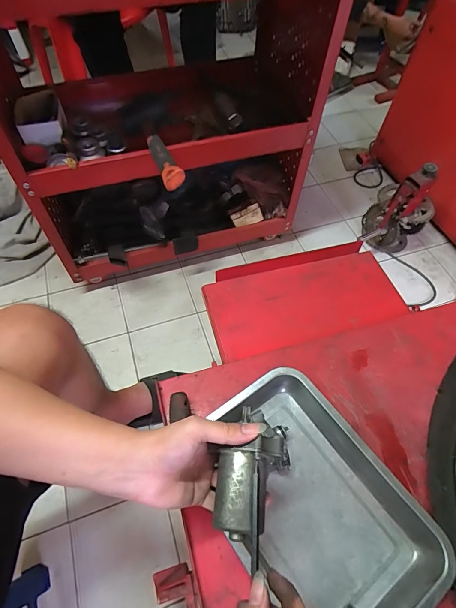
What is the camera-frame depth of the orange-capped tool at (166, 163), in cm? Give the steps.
Opposite edges: (155, 134), (178, 189)
Real span across the view: about 11.7 cm
Apparent span = sqrt((178 - 155)^2 + (189 - 134)^2) = 60 px
Focal length: about 340 px
Distance from the camera = focal length * real span / apparent span = 340 * 11.7 / 60 = 66.3 cm
